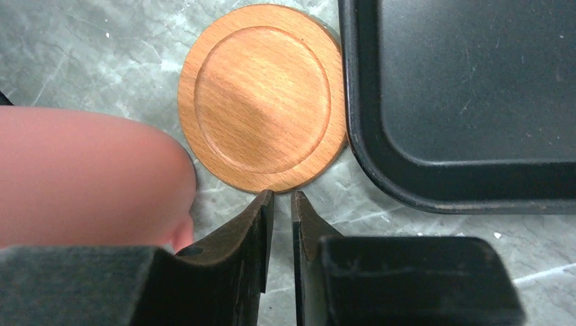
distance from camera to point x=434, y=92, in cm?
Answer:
Estimated at 12.9 centimetres.
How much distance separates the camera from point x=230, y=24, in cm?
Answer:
Point x=230, y=24 sits about 13.9 centimetres away.
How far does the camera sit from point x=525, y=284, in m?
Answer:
Estimated at 0.135 metres.
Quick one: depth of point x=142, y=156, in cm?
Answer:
I'd say 12.0 centimetres.
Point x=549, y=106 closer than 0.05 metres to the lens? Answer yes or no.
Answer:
No.
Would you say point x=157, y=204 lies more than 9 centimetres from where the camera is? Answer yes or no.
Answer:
Yes.
